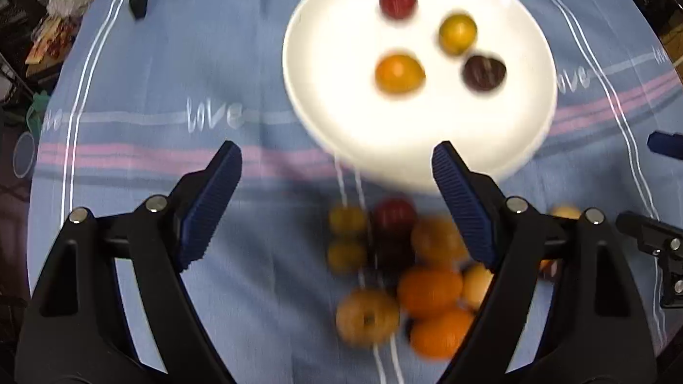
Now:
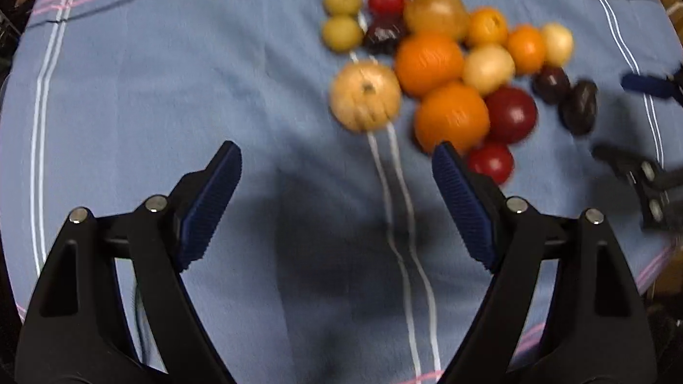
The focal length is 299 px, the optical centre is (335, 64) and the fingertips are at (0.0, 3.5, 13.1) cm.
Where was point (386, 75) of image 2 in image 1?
[387, 306]
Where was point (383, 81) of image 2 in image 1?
[384, 312]
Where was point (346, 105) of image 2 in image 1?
[349, 332]
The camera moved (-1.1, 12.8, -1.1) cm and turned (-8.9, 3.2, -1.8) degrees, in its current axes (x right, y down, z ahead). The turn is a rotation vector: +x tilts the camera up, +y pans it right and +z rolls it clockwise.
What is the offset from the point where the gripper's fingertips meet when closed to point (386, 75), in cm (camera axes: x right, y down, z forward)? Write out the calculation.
Same point in image 1: (387, 306)
Lens distortion: too large to triangulate
Depth by eye: about 18.0 cm
Right of the camera = (x - centre x) * depth / focal length = (386 - 335) * 18.0 / 299 = 3.1 cm
Down from the camera = (y - centre y) * depth / focal length = (75 - 64) * 18.0 / 299 = 0.7 cm
From the fingertips = (right, down, depth) - fingertips = (3.1, 0.7, 18.0) - (0.0, 3.5, 13.1) = (3.1, -2.8, 4.9) cm
Would closing now pinch that exact spot? no
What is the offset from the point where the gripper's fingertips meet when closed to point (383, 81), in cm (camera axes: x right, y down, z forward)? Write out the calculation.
Same point in image 1: (384, 312)
Lens distortion: too large to triangulate
Depth by eye: about 17.7 cm
Right of the camera = (x - centre x) * depth / focal length = (383 - 335) * 17.7 / 299 = 2.8 cm
Down from the camera = (y - centre y) * depth / focal length = (81 - 64) * 17.7 / 299 = 1.0 cm
From the fingertips = (right, down, depth) - fingertips = (2.8, 1.0, 17.7) - (0.0, 3.5, 13.1) = (2.8, -2.5, 4.6) cm
Would closing now pinch that exact spot? no
